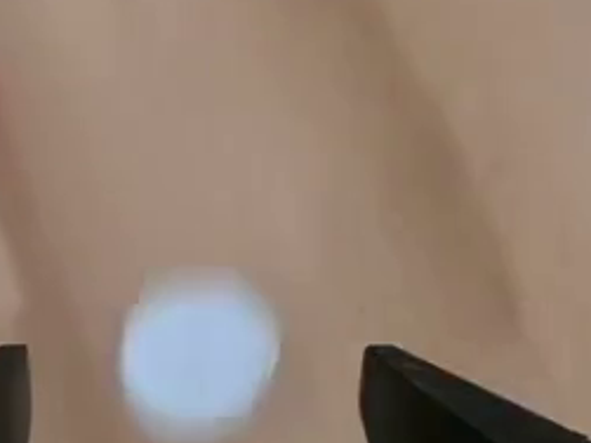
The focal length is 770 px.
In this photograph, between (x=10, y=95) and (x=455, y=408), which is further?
(x=10, y=95)

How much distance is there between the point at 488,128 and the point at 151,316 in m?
0.12

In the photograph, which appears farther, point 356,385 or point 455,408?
point 356,385

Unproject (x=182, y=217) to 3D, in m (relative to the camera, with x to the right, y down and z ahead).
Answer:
(-0.036, -0.001, 0.242)

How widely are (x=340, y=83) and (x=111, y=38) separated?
76 mm

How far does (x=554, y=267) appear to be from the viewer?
0.24 m

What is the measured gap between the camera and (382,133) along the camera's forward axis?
0.795 ft

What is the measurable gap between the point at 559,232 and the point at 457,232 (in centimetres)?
2.7

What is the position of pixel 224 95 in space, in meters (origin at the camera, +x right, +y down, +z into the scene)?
(-0.023, -0.040, 0.246)

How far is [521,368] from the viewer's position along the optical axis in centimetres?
23.4

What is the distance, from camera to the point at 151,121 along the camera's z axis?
9.68 inches

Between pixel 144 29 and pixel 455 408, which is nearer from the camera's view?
pixel 455 408

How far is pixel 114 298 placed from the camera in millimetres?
240

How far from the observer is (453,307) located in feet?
0.78

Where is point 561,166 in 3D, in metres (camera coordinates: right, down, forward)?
(0.074, -0.016, 0.239)

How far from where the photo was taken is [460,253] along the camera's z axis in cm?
23.8

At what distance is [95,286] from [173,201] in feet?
0.12

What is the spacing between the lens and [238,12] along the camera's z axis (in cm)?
24.8

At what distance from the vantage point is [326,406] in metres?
0.23

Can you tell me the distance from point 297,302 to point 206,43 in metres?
0.09

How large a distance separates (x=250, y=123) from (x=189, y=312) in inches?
2.46
